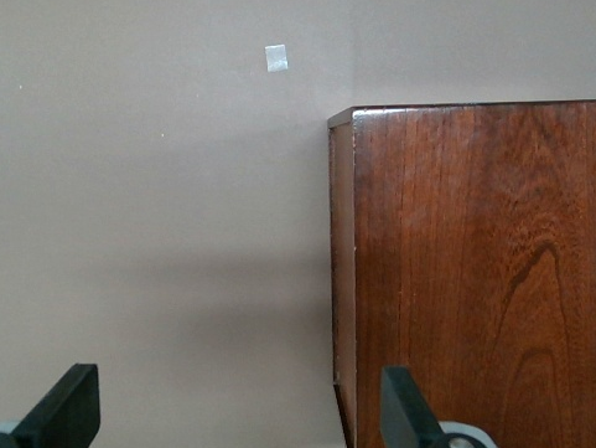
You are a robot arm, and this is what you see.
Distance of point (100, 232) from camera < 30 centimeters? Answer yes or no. No.
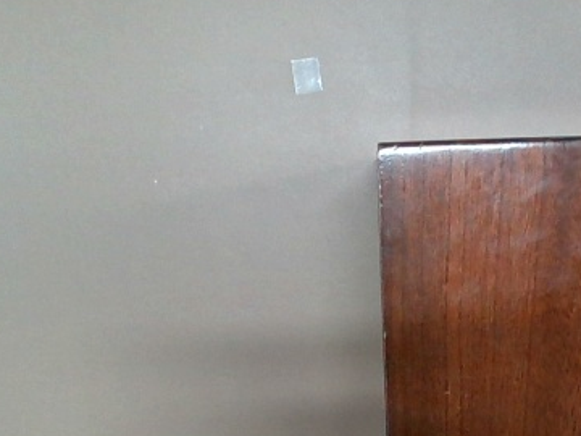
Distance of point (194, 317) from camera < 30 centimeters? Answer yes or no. No.
